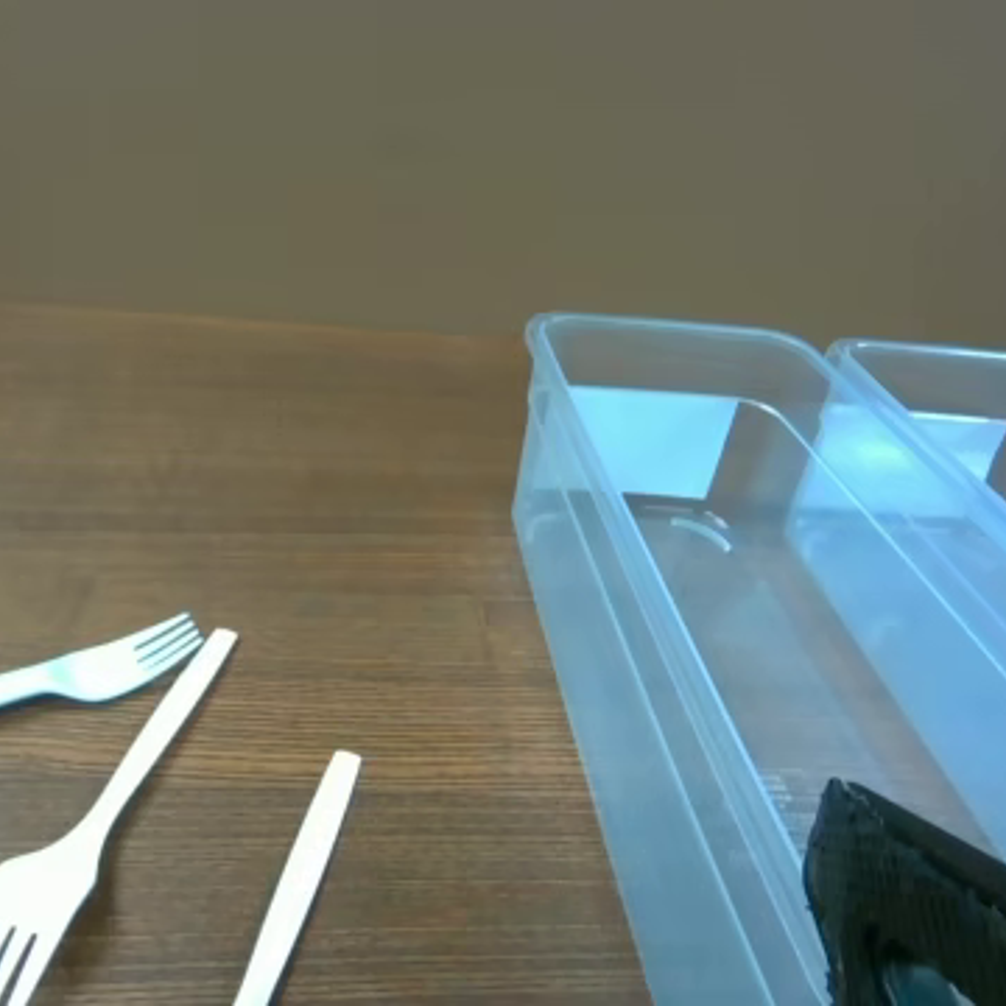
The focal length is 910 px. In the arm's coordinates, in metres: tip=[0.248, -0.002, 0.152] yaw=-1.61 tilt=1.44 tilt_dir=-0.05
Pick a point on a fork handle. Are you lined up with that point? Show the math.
Fork handle: at (300, 867)
Going straight down, the gripper lands: below the picture
Error right in the picture ≈ -0.006 m
Error up in the picture ≈ 0.107 m
Picture right, in the arm's axes = (cos(yaw), sin(yaw)) = (cos(-1.61), sin(-1.61)) = (-0.039, -0.999)
Picture up, in the arm's axes = (-sin(yaw), cos(yaw)) = (0.999, -0.039)
Move = error right × picture right + error up × picture up = -0.006 × (-0.039, -0.999) + 0.107 × (0.999, -0.039) = (0.107, 0.002) m
Goal = tip + move = (0.248, -0.002) + (0.107, 0.002) = (0.355, 0.000) m
Length of the move = √(0.107² + 0.002²) = 0.107 m
Lined up (within 0.02 m)? 0.107 ≥ 0.02, so no
